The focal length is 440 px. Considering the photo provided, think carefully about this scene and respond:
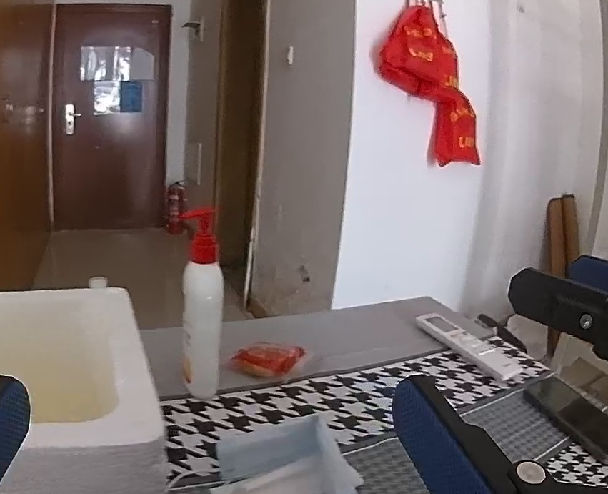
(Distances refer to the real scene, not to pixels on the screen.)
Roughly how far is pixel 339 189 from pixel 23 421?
1516 mm

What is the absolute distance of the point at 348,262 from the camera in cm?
161.8

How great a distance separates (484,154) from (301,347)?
158.5 centimetres

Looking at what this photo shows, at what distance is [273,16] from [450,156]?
1106mm

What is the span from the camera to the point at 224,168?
9.355 feet

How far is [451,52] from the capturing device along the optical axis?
1451 millimetres

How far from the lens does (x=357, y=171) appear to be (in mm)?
1526

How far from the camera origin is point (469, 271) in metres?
1.943

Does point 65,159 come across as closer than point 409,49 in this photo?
No

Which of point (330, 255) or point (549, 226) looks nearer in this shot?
point (330, 255)

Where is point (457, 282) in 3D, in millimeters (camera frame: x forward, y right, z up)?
(1930, 710, -158)

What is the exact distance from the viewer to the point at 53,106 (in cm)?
313.6

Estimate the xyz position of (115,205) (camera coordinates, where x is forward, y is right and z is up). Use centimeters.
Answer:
(361.3, -164.9, 37.3)

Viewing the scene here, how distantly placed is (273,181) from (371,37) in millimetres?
885

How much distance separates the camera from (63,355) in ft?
0.915

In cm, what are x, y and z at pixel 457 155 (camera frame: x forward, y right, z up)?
(160.6, 60.3, 34.4)

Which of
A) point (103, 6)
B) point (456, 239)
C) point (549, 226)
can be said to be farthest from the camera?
point (103, 6)

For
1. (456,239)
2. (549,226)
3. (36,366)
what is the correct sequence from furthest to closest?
(549,226) > (456,239) > (36,366)

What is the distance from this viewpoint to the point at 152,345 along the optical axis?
530mm

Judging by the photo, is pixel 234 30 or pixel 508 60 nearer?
pixel 508 60

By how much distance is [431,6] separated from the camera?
58.42 inches

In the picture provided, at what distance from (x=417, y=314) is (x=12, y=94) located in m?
2.005

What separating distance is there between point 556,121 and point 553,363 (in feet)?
4.207
